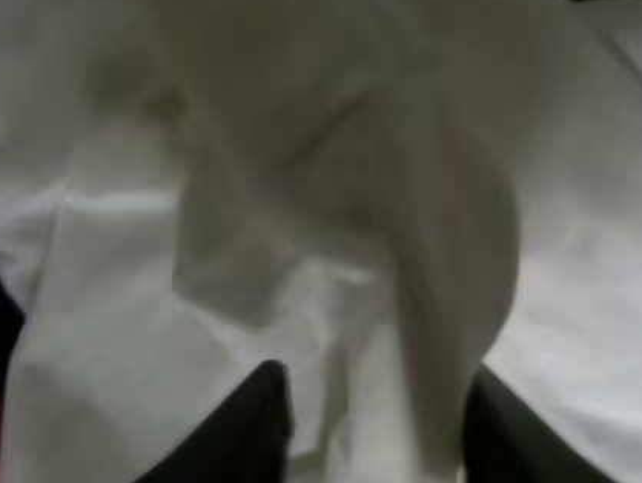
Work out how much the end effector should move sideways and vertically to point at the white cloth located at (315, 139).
Left: 1.1 cm and up: 3.9 cm
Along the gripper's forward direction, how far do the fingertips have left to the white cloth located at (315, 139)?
Roughly 2.9 cm
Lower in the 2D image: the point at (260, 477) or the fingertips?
The point at (260, 477)
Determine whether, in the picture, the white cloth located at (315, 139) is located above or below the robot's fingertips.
Above
